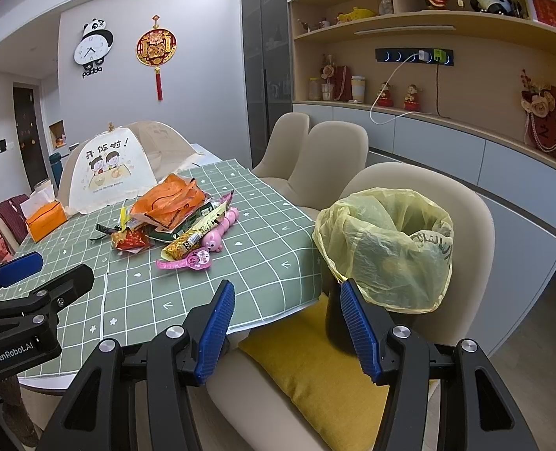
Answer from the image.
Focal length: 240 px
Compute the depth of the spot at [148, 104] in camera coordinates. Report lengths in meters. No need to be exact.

1.75 meters

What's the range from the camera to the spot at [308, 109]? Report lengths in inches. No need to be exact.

55 inches

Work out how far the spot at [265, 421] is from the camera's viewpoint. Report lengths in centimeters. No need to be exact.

42 centimeters

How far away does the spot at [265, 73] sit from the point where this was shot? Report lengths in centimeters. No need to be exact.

169 centimeters

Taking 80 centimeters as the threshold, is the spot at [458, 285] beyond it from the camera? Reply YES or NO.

NO

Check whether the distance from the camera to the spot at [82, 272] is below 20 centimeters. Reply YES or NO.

YES

